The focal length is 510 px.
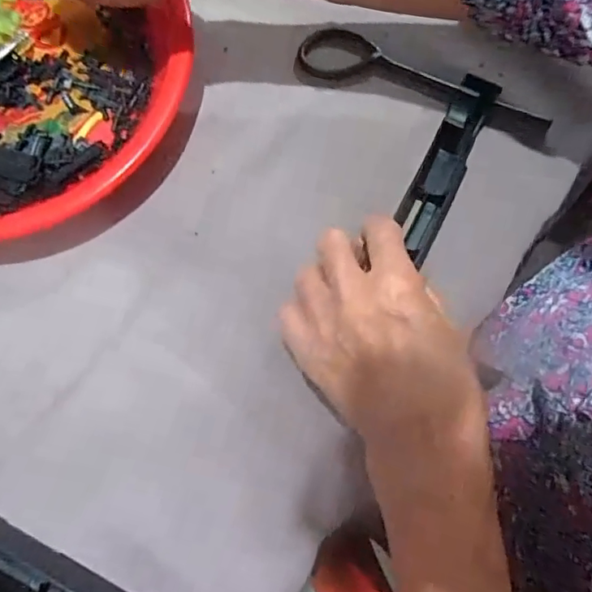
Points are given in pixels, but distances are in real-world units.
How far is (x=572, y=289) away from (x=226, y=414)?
0.279 metres

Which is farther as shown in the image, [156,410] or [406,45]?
[406,45]

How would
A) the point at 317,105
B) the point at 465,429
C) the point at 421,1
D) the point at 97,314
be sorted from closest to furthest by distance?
the point at 465,429 → the point at 421,1 → the point at 97,314 → the point at 317,105

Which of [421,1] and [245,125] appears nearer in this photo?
[421,1]

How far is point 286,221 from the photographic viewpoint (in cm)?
32.9

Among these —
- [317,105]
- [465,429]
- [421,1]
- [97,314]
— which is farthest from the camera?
[317,105]

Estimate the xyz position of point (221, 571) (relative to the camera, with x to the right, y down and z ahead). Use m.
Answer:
(-0.042, 0.151, 0.292)

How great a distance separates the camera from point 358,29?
1.158 ft

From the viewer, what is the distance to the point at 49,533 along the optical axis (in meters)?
0.296

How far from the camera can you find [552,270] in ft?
1.389

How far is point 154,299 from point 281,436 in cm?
11.4

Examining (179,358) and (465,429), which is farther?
(179,358)

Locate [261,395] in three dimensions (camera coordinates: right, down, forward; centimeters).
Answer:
(-2.0, 5.7, 29.9)

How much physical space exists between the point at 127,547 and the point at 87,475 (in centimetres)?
4.6

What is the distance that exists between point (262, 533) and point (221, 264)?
15.8cm

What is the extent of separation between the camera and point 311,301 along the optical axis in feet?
0.865

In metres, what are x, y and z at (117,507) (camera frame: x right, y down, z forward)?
(-0.102, 0.119, 0.296)

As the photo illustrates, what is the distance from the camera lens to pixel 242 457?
0.299 m

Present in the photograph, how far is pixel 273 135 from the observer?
13.61 inches

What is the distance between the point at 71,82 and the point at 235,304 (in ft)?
0.641

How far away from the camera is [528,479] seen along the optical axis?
1.078 ft

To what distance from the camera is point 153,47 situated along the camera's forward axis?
34.4 centimetres

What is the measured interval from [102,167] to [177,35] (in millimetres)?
105
